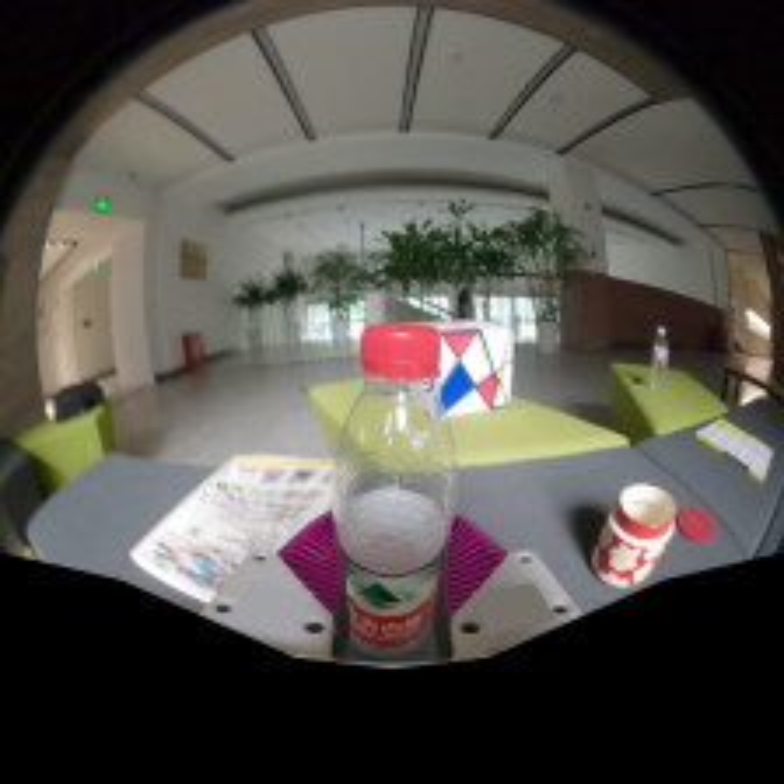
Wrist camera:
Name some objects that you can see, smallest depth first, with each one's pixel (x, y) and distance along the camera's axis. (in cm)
1. newspaper: [253, 505], 39.2 cm
2. green ottoman: [519, 432], 61.6 cm
3. colorful geometric box: [477, 362], 70.4 cm
4. green potted plant: [411, 264], 319.6 cm
5. green potted plant: [547, 250], 327.0 cm
6. green potted plant: [491, 253], 338.4 cm
7. red fire extinguisher box: [190, 341], 399.5 cm
8. green potted plant: [253, 295], 547.5 cm
9. green potted plant: [288, 285], 549.9 cm
10. green potted plant: [337, 278], 561.0 cm

